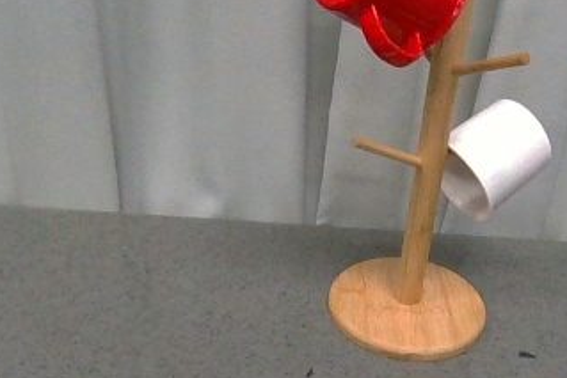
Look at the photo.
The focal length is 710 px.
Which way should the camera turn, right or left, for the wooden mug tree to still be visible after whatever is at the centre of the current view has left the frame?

right

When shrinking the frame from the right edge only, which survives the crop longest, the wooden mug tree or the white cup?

the wooden mug tree

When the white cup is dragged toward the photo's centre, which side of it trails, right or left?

right

